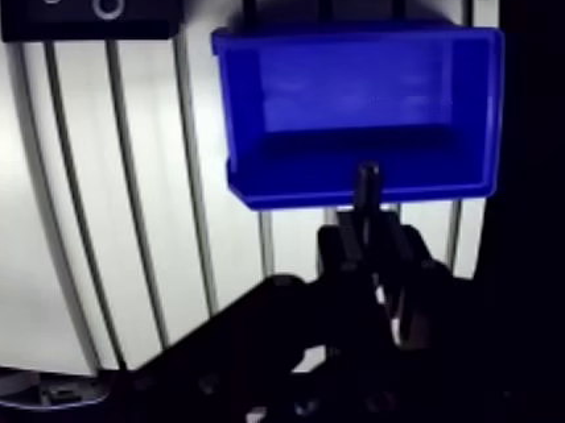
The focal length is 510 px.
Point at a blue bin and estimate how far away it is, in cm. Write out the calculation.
Location: (347, 96)
Opposite edges: (225, 119), (500, 111)
Apparent size = √((500 - 225)² + (119 - 111)²) = 275 px
Actual size ≈ 17.0 cm
Depth = focal length × actual size / apparent size = 510 × 17.0 / 275 = 31.5 cm
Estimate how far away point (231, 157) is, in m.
0.331
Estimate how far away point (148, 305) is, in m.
0.424
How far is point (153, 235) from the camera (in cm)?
39.5
